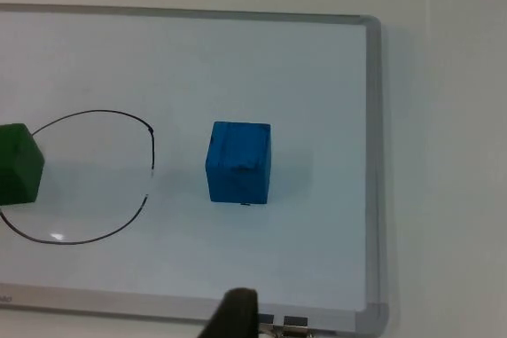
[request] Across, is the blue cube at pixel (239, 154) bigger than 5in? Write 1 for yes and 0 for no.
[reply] 0
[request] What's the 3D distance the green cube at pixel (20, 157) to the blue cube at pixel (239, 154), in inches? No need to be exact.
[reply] Roughly 7in.
